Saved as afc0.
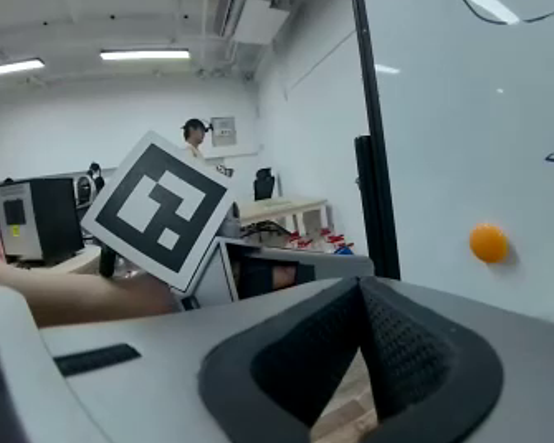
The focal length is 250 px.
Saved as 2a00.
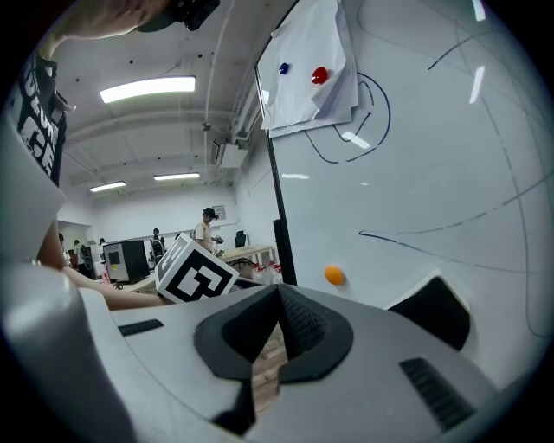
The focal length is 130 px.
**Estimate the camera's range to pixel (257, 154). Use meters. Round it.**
2.7 meters

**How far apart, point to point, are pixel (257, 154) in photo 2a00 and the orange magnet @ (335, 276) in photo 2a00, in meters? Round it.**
3.0 meters

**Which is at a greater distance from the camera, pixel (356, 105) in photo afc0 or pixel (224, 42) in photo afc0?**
pixel (224, 42) in photo afc0

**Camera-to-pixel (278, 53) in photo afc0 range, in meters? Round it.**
3.1 meters

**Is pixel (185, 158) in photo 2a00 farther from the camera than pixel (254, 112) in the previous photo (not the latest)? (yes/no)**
no

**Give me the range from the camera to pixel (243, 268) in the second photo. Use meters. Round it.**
3.8 meters

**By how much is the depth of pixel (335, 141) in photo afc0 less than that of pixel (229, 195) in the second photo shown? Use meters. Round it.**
2.3 meters

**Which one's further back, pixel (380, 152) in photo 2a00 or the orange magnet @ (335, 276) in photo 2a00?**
the orange magnet @ (335, 276) in photo 2a00

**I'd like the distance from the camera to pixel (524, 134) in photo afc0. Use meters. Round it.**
0.1 meters

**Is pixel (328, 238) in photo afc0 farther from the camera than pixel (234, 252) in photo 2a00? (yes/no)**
no

